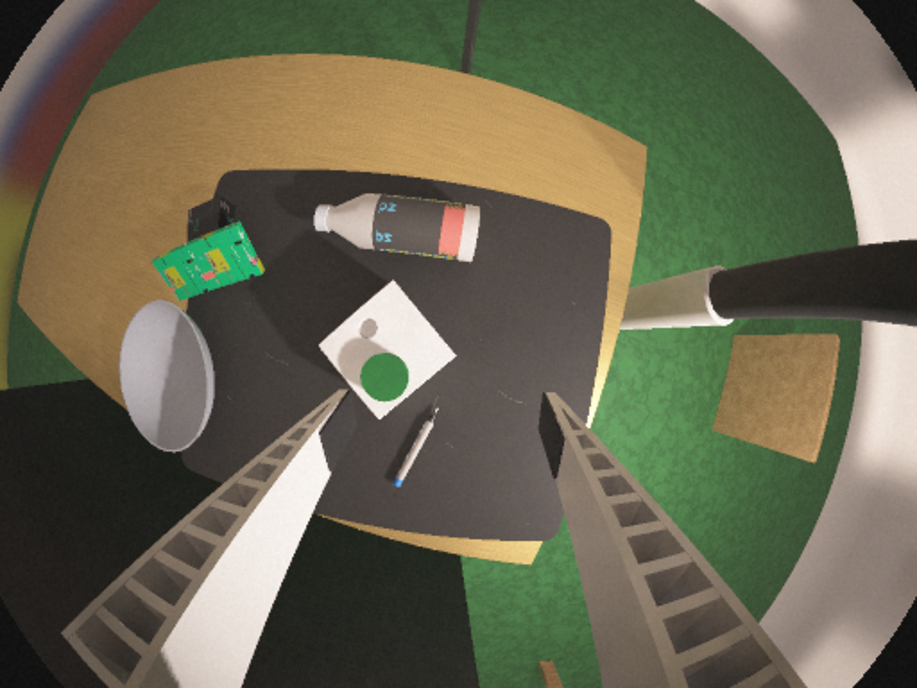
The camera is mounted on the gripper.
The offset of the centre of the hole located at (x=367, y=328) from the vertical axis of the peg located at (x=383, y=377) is 47 mm.
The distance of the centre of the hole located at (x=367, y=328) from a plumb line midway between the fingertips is 74 mm.
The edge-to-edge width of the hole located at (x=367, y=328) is 19 mm.
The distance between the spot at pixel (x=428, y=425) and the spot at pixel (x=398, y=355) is 103 mm.
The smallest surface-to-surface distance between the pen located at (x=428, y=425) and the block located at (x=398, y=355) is 36 mm.
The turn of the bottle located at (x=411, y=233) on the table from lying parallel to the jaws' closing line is 8 degrees.
